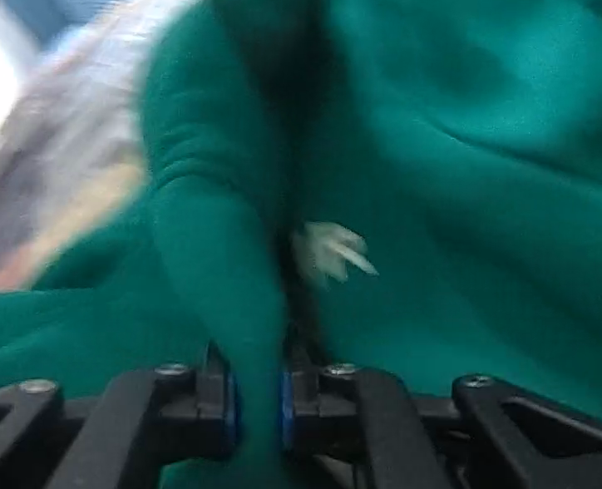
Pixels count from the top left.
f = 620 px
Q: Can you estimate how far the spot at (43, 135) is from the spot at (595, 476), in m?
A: That's roughly 0.642 m.
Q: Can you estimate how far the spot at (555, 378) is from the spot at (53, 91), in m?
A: That's roughly 0.698 m.
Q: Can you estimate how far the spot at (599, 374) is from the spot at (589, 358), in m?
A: That's roughly 0.004 m.
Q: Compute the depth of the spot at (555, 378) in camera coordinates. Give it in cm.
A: It's roughly 11.7 cm from the lens.
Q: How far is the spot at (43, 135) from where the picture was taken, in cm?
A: The spot at (43, 135) sits about 60.9 cm away.
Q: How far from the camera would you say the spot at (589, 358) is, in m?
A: Depth: 0.115 m.
